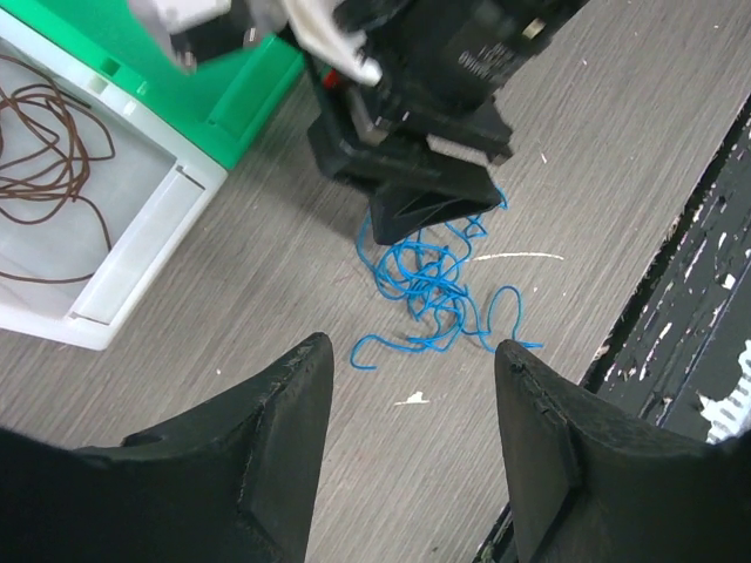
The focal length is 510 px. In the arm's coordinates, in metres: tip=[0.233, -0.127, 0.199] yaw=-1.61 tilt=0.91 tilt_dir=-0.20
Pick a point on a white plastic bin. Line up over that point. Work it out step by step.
White plastic bin: at (124, 187)
Going straight down, the gripper lands at: (357, 317)
Offset right in the picture ≈ -0.138 m
Offset up in the picture ≈ 0.078 m
Picture right, in the arm's axes = (cos(yaw), sin(yaw)) = (cos(-1.61), sin(-1.61)) = (-0.039, -0.999)
Picture up, in the arm's axes = (-sin(yaw), cos(yaw)) = (0.999, -0.039)
Move = offset right * picture right + offset up * picture up = -0.138 * (-0.039, -0.999) + 0.078 * (0.999, -0.039) = (0.083, 0.135) m
New position = tip + move = (0.233, -0.127) + (0.083, 0.135) = (0.316, 0.008) m
Length of the move = sqrt(0.083^2 + 0.135^2) = 0.158 m
Already lined up (within 0.02 m)? 0.158 >= 0.02, so no
